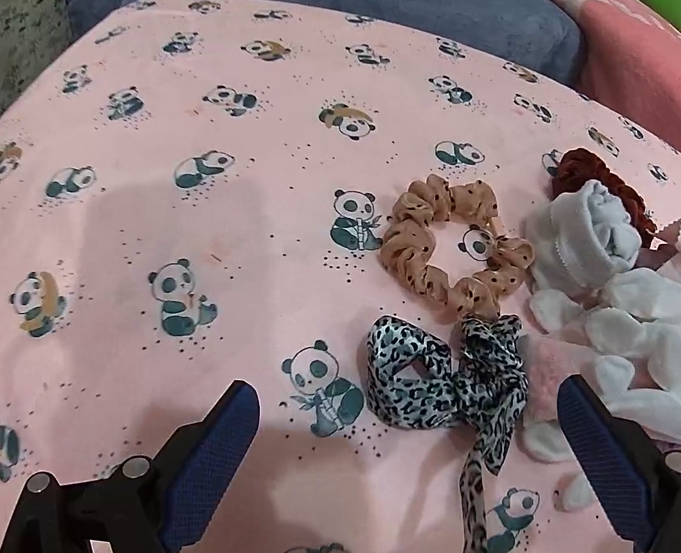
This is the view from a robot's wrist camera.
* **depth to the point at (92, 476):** 11.7 cm.
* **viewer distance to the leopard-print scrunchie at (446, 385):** 14.0 cm.
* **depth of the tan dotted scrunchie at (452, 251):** 18.9 cm.
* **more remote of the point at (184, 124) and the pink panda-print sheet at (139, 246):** The point at (184, 124).
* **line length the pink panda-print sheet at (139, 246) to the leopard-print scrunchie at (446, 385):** 14.4 cm.
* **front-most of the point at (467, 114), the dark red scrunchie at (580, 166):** The dark red scrunchie at (580, 166).
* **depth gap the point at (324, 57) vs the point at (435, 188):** 7.3 cm.
